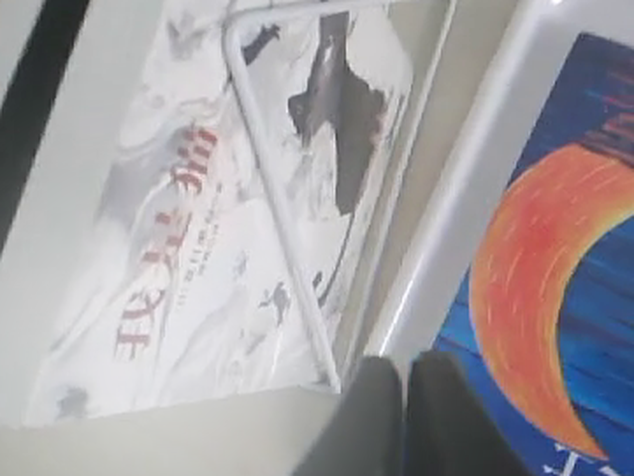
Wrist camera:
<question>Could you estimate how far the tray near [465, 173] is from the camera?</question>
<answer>The depth is 365 mm.</answer>
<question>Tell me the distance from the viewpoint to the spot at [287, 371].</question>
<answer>Estimated at 326 mm.</answer>
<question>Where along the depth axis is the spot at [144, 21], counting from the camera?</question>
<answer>187 mm from the camera.</answer>
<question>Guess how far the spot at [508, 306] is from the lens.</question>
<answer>About 344 mm from the camera.</answer>
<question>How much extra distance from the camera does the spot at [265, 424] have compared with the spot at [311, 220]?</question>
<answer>The gap is 79 mm.</answer>
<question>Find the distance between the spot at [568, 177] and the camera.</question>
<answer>It's about 344 mm away.</answer>
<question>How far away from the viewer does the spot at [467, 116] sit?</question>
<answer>It's 369 mm away.</answer>
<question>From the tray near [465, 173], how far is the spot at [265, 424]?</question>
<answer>Straight line: 138 mm.</answer>
